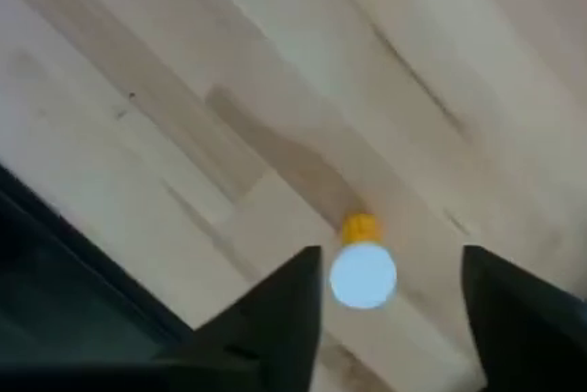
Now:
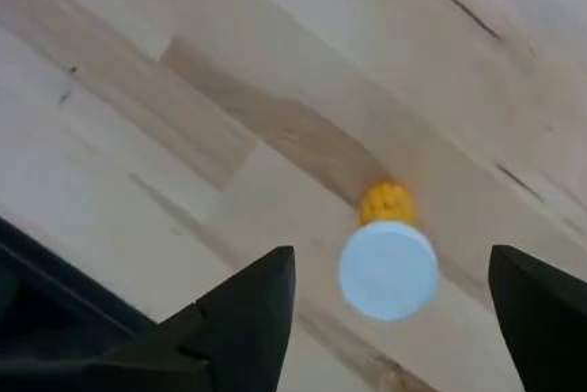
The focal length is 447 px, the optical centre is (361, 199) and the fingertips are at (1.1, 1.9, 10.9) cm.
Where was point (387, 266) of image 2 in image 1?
[364, 272]
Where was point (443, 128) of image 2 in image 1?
[409, 179]
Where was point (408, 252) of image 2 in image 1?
[379, 264]
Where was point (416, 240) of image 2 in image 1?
[386, 256]
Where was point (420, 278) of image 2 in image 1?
[385, 282]
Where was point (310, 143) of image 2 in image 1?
[308, 176]
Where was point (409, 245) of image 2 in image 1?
[381, 260]
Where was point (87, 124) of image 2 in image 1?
[134, 138]
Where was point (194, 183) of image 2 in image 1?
[214, 195]
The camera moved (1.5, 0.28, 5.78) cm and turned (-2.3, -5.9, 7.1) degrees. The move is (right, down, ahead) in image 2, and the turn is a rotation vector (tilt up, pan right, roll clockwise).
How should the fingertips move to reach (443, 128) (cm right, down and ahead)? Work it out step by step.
Match in image 1: (409, 179)
Lens distortion: small
With the camera's turn undone = (409, 179) rotated by (2.3, 5.9, -7.1) degrees = (452, 152)
Shift in y = 152 - 128 = 24 px
Pixels from centre = 152 - 199 = -47 px
Depth = (focal length * move down - pixels from centre * move ahead) / shift = (447 * 0.28 - (-47) * 5.78) / 24 = (125.16 - (-271.66)) / 24 = 396.82 / 24 = 16.5 cm
Right of the camera = (x - centre x) * depth / focal length = (443 - 361) * 16.5 / 447 = 3.0 cm
Down from the camera = (y - centre y) * depth / focal length = (128 - 199) * 16.5 / 447 = -2.6 cm
From the fingertips = (right, down, depth) - fingertips = (3.0, -2.6, 16.5) - (1.1, 1.9, 10.9) = (1.9, -4.5, 5.6) cm
Would the fingertips close on that exact spot? no
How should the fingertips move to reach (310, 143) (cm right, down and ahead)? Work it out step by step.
Match in image 1: (308, 176)
Lens distortion: small
With the camera's turn undone = (308, 176) rotated by (2.3, 5.9, -7.1) degrees = (351, 162)
Shift in x = 351 - 310 = 41 px
Pixels from centre = 351 - 361 = -10 px
Depth = (focal length * move right - pixels from centre * move ahead) / shift = (447 * 1.5 - (-10) * 5.78) / 41 = (670.5 - (-57.8)) / 41 = 728.3 / 41 = 17.8 cm
Right of the camera = (x - centre x) * depth / focal length = (310 - 361) * 17.8 / 447 = -2.0 cm
Down from the camera = (y - centre y) * depth / focal length = (143 - 199) * 17.8 / 447 = -2.2 cm
From the fingertips = (right, down, depth) - fingertips = (-2.0, -2.2, 17.8) - (1.1, 1.9, 10.9) = (-3.1, -4.1, 6.9) cm
Would the fingertips close on that exact spot? no
